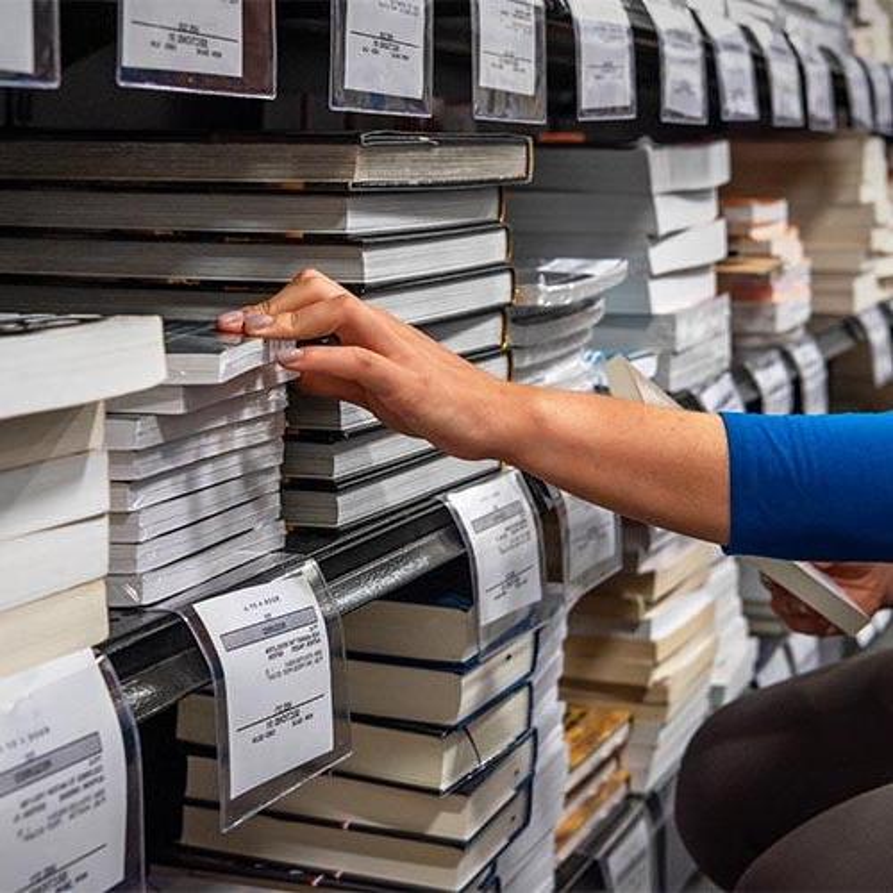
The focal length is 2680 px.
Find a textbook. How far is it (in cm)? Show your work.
Location: (772, 568)
Edges: (611, 361), (854, 633)
Apparent size = sqrt((854 - 611)^2 + (633 - 361)^2) = 365 px
Real size ≈ 26.5 cm
Depth = focal length * real size / apparent size = 2680 * 26.5 / 365 = 194.6 cm
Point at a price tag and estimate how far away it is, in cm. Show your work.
Location: (500, 545)
Edges: (492, 479), (511, 613)
Apparent size = sqrt((511 - 492)^2 + (613 - 479)^2) = 135 px
Real size ≈ 9.1 cm
Depth = focal length * real size / apparent size = 2680 * 9.1 / 135 = 180.7 cm
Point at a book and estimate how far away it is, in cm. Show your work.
Location: (377, 492)
Edges: (284, 513), (499, 463)
Apparent size = sqrt((499 - 284)^2 + (513 - 463)^2) = 221 px
Real size ≈ 14.0 cm
Depth = focal length * real size / apparent size = 2680 * 14.0 / 221 = 169.8 cm
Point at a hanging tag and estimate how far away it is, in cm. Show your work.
Location: (274, 686)
Edges: (263, 808), (281, 575)
Apparent size = sqrt((281 - 263)^2 + (808 - 575)^2) = 234 px
Real size ≈ 13.2 cm
Depth = focal length * real size / apparent size = 2680 * 13.2 / 234 = 151.2 cm
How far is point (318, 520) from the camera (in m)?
1.67
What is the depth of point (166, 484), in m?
1.52
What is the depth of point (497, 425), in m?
1.68
